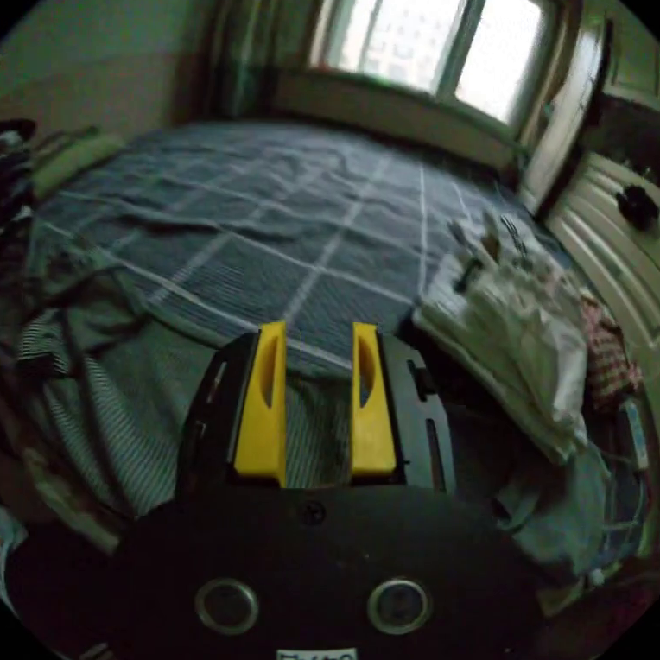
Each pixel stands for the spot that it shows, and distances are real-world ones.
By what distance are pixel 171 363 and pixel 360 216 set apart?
74.8cm

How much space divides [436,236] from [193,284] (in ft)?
2.72

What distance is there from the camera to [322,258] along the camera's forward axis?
620mm

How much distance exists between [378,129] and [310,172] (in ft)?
5.39

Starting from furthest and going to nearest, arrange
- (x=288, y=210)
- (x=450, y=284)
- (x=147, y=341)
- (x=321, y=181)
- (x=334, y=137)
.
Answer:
(x=334, y=137)
(x=321, y=181)
(x=288, y=210)
(x=450, y=284)
(x=147, y=341)

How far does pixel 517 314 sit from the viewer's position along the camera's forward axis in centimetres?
38.7

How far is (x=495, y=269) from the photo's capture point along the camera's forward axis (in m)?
0.49

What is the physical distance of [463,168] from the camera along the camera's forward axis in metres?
1.80

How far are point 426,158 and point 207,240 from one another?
213.8 centimetres

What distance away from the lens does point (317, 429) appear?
0.36 m

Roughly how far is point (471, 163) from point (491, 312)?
8.100ft

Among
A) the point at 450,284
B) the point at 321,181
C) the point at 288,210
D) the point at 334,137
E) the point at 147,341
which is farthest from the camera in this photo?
the point at 334,137

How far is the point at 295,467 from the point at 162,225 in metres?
0.72

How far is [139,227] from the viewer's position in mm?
550

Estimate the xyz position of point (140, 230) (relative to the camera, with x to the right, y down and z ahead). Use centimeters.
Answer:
(-55.5, -29.2, 54.5)

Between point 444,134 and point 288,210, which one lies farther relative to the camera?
point 444,134

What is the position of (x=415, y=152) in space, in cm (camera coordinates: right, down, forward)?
(80.0, -163.6, 181.4)

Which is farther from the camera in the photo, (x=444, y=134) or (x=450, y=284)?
(x=444, y=134)

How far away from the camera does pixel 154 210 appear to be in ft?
2.00

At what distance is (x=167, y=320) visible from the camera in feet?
1.34

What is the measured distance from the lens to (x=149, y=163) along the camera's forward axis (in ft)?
2.78

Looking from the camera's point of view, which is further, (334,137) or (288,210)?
(334,137)

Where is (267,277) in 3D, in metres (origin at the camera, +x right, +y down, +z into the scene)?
(-0.143, -0.120, 0.537)
